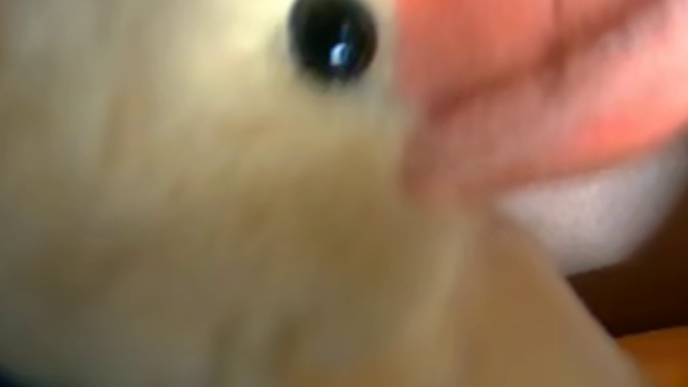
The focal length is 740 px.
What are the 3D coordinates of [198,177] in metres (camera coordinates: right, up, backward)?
(-0.013, 0.001, -0.066)

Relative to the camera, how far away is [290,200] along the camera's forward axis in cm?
6.8

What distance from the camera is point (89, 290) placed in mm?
65

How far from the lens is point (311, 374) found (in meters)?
0.068

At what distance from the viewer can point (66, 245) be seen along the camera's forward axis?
6.4cm

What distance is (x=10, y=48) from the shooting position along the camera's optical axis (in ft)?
0.204

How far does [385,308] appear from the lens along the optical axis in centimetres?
7.0

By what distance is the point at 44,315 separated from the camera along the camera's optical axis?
0.212ft

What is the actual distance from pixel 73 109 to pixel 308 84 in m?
0.021

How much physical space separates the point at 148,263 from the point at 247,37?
0.022 meters

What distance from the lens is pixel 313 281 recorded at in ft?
0.225

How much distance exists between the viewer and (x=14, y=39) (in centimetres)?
6.2

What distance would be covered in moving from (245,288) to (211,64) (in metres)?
0.020

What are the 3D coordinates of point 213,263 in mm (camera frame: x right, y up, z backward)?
(-12, -6, -66)

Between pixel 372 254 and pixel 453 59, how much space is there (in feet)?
0.067

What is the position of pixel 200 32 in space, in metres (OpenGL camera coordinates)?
(-0.013, 0.014, -0.064)

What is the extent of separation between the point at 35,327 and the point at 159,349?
0.011 m
